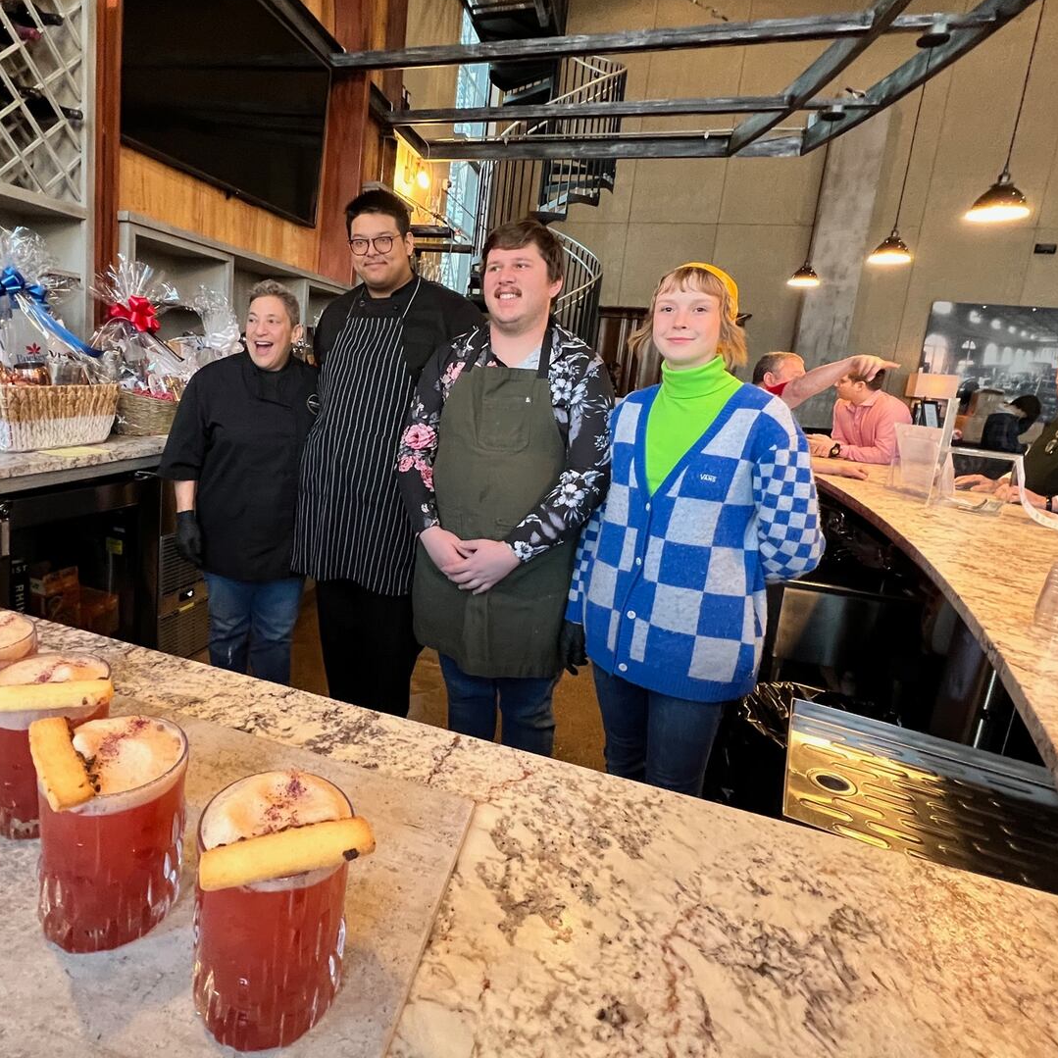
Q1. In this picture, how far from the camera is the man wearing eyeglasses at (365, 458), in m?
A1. 1.73

